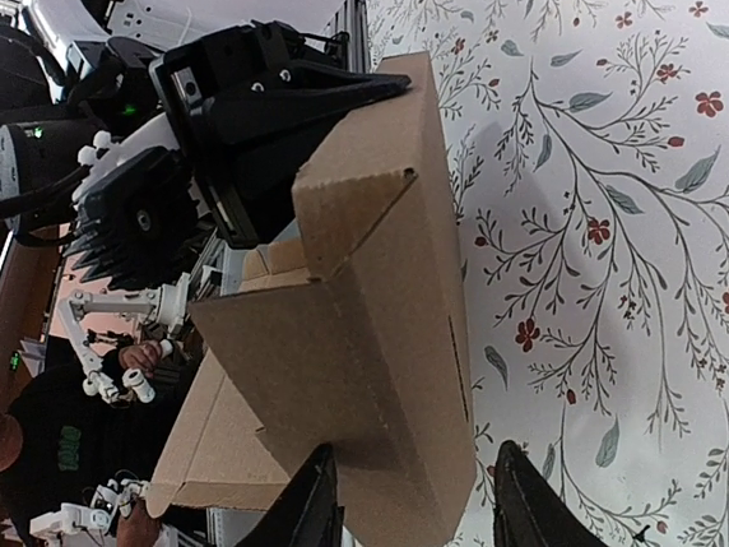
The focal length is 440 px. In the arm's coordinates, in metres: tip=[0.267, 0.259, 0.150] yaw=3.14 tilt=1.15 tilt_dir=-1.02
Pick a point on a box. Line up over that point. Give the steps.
Box: at (344, 350)
Where the gripper would land: (416, 462)
Gap right in the picture ≈ 0.011 m (measured parallel to the ground, though from here the point appears left of the landing spot)
Gap up in the picture ≈ 0.023 m
Picture right, in the arm's axes = (cos(yaw), sin(yaw)) = (cos(3.14), sin(3.14)) = (-1.000, 0.002)
Picture up, in the arm's axes = (-sin(yaw), cos(yaw)) = (-0.002, -1.000)
Move = gap right × picture right + gap up × picture up = 0.011 × (-1.000, 0.002) + 0.023 × (-0.002, -1.000) = (-0.011, -0.023) m
Goal = tip + move = (0.267, 0.259) + (-0.011, -0.023) = (0.256, 0.236) m
Length of the move = √((-0.011)² + (-0.023)²) = 0.025 m
Lined up to begin with (within 0.02 m)? 0.025 ≥ 0.02, so no
